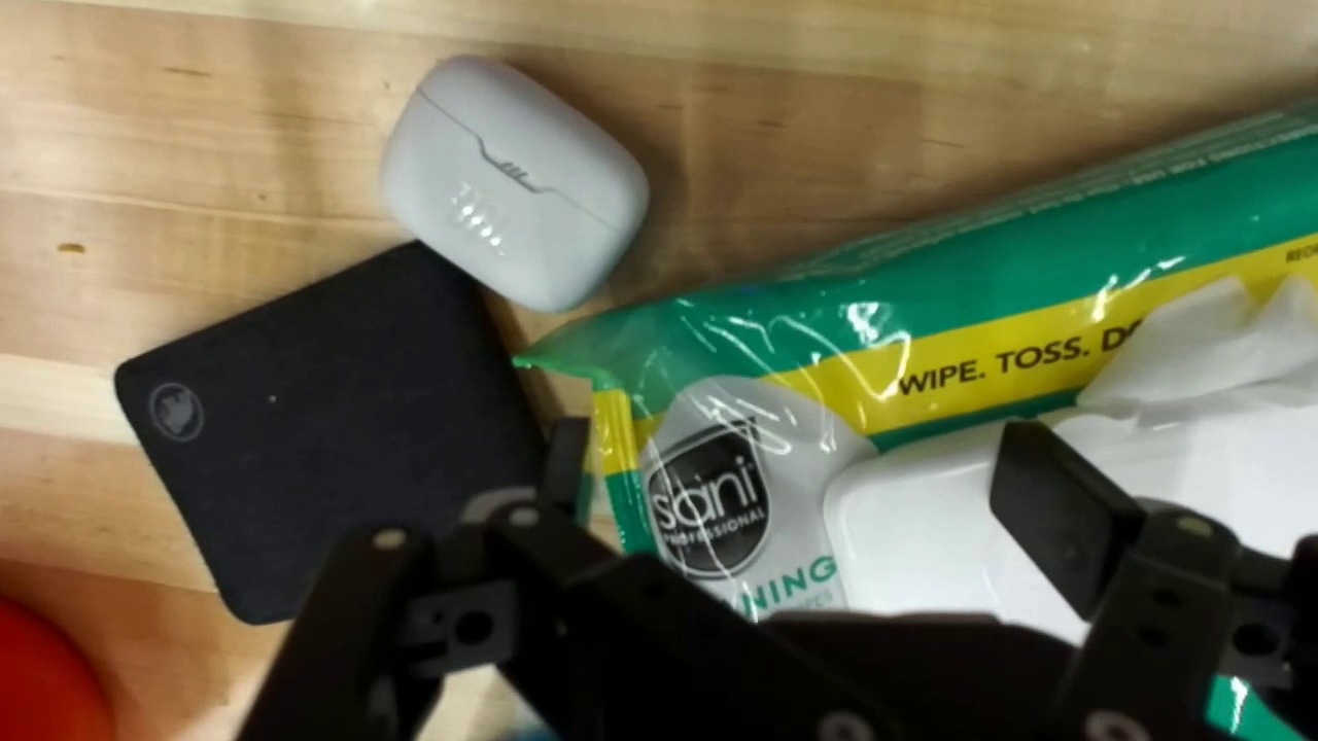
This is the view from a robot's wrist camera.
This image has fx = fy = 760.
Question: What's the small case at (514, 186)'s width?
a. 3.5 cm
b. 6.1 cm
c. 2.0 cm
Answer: b

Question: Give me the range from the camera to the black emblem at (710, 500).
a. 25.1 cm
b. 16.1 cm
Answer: b

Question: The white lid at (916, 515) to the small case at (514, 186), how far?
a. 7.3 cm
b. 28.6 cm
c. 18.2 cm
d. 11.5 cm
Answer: d

